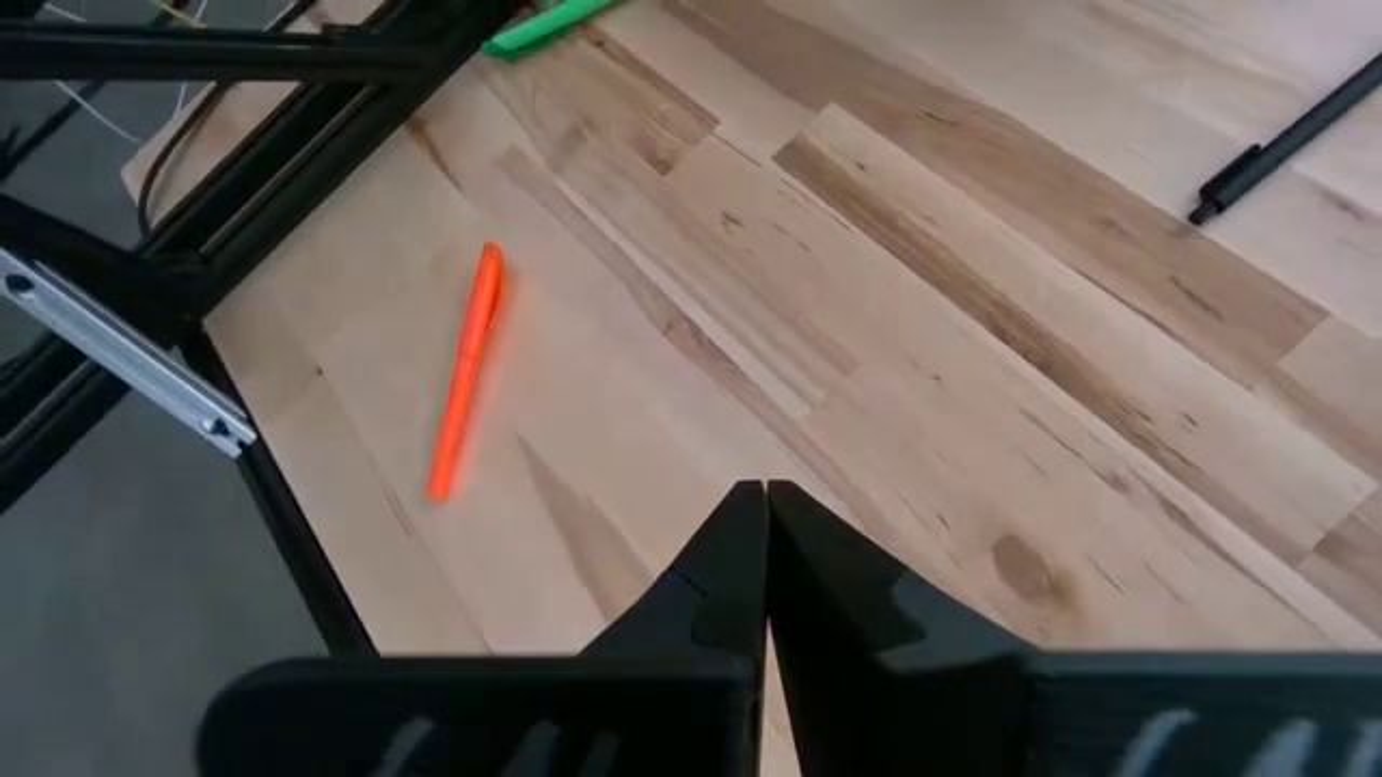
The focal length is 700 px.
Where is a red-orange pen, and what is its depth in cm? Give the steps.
Position in the image: (465, 367)
Edges: (436, 498), (499, 247)
Apparent span = sqrt((499 - 436)**2 + (498 - 247)**2) = 259 px
Physical span ~ 13.9 cm
Distance = focal length * physical span / apparent span = 700 * 13.9 / 259 = 37.6 cm
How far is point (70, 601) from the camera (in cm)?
159.5
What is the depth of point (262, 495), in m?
0.401
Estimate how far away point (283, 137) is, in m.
0.462
